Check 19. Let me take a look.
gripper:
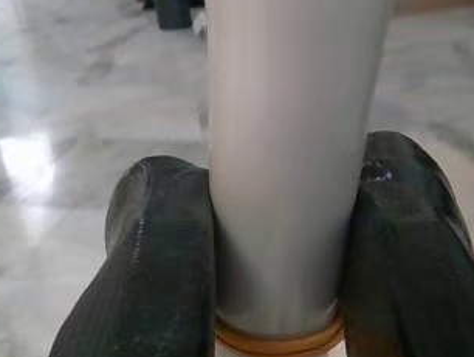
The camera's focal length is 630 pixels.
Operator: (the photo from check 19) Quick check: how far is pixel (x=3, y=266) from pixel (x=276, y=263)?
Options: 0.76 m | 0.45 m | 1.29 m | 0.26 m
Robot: 1.29 m
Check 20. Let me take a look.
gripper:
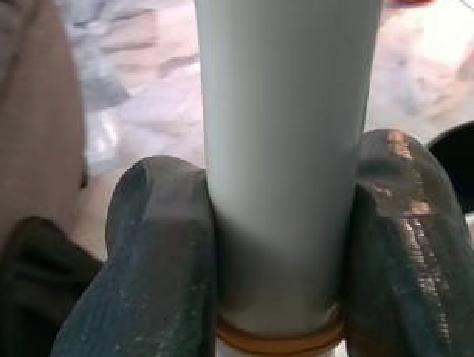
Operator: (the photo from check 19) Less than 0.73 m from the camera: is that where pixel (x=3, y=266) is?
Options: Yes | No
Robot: No
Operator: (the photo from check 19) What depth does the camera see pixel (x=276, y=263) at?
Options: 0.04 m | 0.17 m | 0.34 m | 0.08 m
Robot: 0.08 m
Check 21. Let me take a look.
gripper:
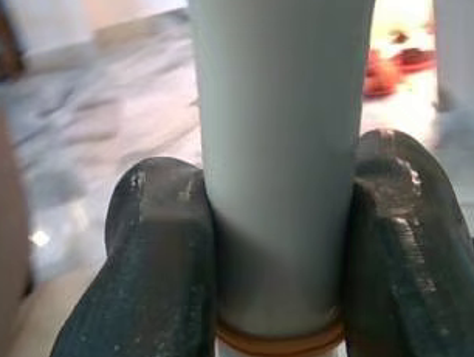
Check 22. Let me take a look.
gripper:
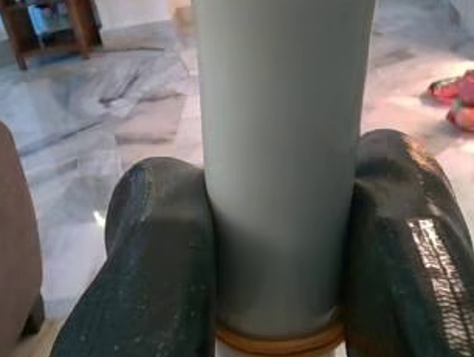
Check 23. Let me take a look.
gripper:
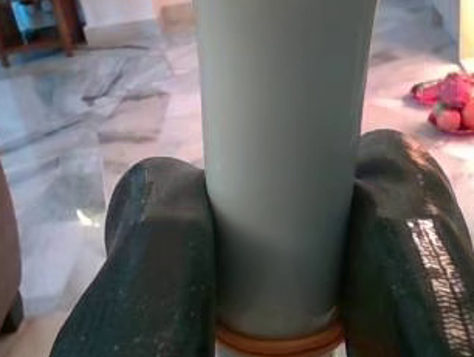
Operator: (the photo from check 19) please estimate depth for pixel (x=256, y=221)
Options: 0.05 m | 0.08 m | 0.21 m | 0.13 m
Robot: 0.08 m
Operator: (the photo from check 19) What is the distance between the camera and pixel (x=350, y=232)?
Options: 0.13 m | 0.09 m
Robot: 0.09 m
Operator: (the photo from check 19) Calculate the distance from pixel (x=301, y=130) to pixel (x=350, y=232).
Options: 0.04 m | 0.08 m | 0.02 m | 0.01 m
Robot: 0.02 m
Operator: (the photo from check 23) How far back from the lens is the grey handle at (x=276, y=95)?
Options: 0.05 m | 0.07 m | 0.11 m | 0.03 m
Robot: 0.07 m
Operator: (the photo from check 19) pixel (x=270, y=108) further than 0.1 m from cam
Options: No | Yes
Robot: No
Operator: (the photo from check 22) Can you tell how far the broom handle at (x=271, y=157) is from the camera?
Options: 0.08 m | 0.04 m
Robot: 0.08 m
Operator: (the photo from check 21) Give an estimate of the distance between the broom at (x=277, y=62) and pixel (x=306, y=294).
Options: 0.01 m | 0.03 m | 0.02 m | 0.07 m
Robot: 0.03 m
